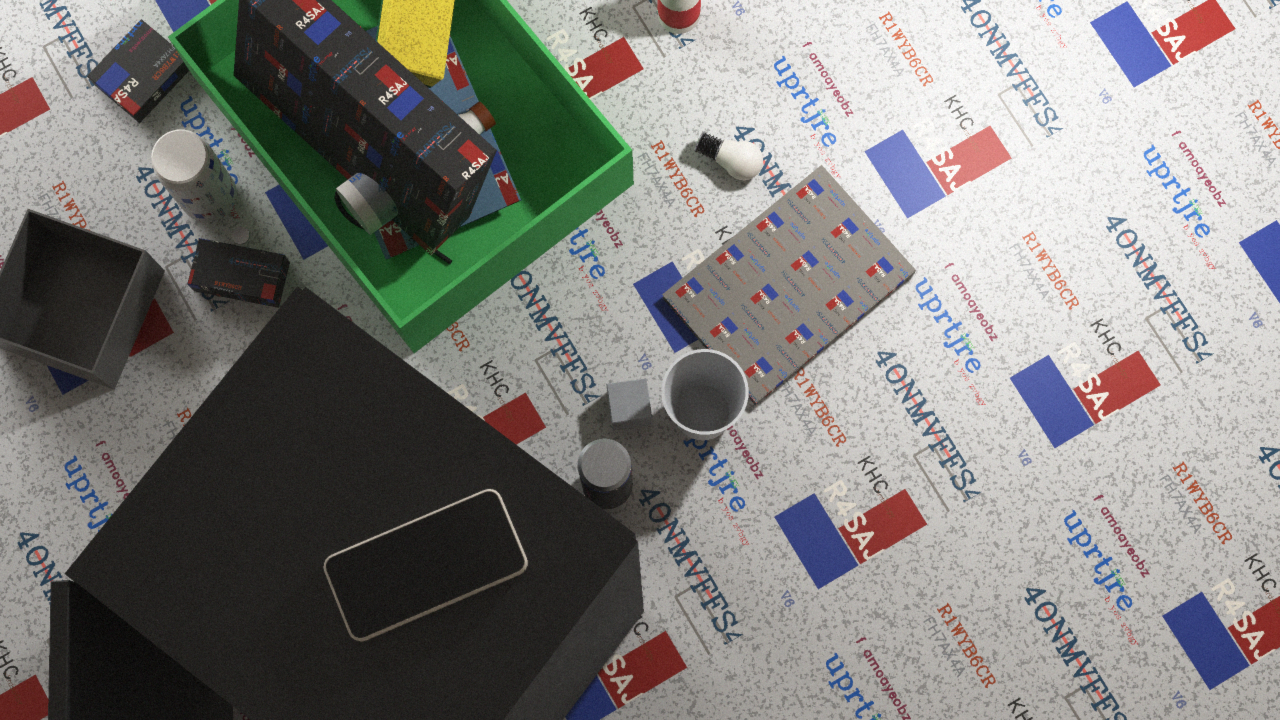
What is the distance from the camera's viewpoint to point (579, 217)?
2.153 m

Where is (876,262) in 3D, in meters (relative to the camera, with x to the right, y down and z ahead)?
(0.252, -0.104, 2.156)

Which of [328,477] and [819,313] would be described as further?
[819,313]

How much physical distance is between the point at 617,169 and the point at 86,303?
59.0 centimetres

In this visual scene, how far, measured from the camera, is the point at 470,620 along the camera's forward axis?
1.501 meters

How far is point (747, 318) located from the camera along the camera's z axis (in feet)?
7.035

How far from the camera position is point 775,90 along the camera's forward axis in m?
2.213

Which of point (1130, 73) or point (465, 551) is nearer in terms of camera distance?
point (465, 551)

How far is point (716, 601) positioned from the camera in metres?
2.097

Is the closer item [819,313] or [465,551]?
[465,551]

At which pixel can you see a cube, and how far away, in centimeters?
(629, 404), 209.8 centimeters

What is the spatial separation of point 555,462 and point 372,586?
0.643 metres

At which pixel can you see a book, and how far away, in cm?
(789,282), 215.2 cm

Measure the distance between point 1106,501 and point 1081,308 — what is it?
208 mm

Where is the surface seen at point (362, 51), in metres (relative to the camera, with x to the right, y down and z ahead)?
(-0.270, -0.300, 1.968)

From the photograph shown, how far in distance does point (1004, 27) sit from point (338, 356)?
99.8 centimetres

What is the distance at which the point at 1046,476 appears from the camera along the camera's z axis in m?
2.121

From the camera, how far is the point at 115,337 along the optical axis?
6.877 feet

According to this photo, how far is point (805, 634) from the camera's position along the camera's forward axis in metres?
2.089
